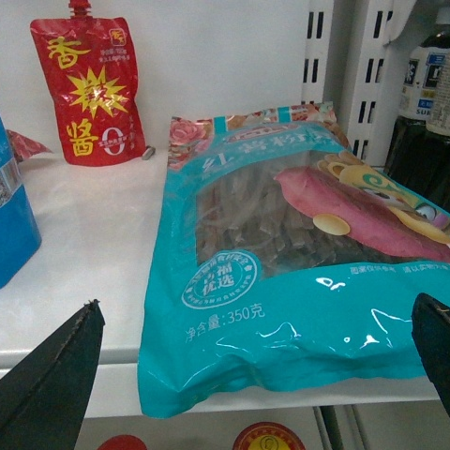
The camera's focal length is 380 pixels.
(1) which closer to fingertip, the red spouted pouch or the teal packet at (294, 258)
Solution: teal packet
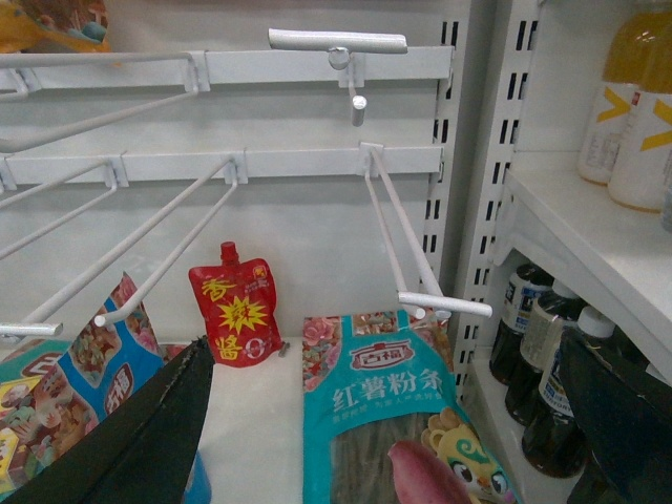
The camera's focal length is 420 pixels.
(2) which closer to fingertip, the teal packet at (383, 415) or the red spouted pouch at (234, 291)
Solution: teal packet
